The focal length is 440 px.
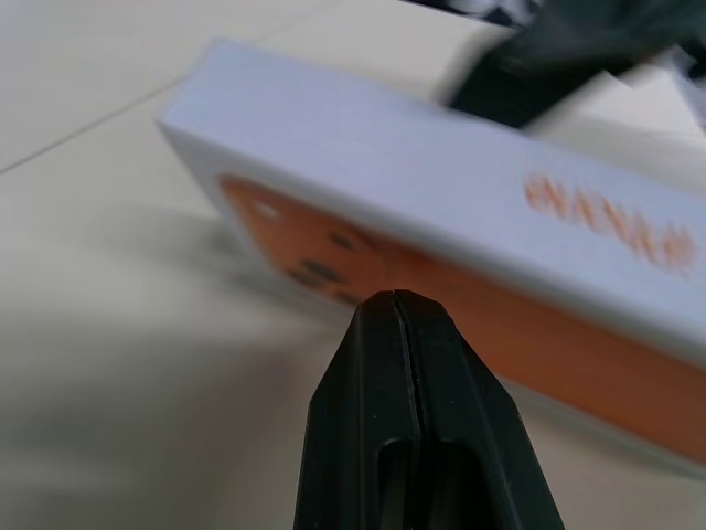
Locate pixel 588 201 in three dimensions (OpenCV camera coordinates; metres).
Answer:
(0.048, -0.013, 0.089)

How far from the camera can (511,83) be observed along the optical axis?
0.300ft

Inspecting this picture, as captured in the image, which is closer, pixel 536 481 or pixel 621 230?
pixel 536 481

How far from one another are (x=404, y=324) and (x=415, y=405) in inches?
0.67

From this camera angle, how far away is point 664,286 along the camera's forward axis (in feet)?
0.267

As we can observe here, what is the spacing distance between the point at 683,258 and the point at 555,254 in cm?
2.4

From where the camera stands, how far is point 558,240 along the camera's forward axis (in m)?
0.086

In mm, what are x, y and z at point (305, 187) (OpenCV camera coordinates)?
(-11, -18, 96)

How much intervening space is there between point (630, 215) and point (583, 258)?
14 mm

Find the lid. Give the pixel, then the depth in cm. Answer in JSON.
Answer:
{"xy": [442, 210], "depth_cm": 9.0}

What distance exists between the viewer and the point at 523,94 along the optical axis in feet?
0.302

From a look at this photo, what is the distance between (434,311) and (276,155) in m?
0.049

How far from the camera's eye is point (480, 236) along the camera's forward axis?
8.7 cm

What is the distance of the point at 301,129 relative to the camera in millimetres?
99

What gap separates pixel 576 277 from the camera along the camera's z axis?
83 millimetres

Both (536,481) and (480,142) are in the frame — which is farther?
(480,142)

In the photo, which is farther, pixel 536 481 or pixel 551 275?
pixel 551 275

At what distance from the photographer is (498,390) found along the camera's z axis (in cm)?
6.6
